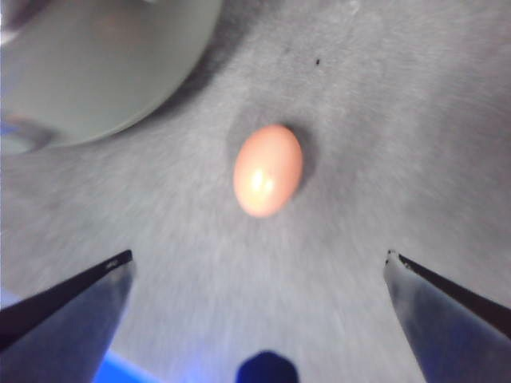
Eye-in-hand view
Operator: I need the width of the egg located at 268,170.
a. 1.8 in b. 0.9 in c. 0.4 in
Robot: a. 1.8 in
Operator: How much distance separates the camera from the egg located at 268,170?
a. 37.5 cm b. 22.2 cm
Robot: b. 22.2 cm
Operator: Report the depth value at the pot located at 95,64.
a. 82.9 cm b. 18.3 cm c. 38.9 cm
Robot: b. 18.3 cm
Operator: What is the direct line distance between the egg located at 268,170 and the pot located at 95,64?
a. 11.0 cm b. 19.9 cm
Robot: a. 11.0 cm
